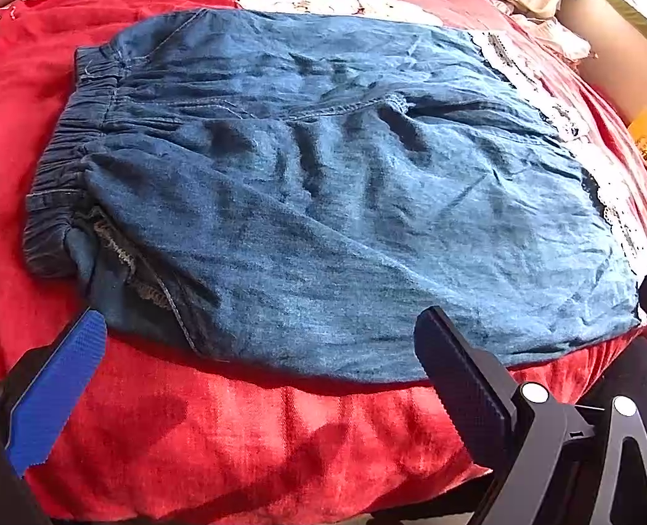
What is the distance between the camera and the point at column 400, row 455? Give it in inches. It's roughly 6.9 in from the lens.
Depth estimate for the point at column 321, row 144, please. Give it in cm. 21.8 cm or so.
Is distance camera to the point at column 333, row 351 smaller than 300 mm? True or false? true
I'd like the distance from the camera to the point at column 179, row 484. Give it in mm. About 142 mm from the camera.
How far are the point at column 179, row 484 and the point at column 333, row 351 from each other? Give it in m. Somewhere around 0.093 m.
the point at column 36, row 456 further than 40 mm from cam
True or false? true
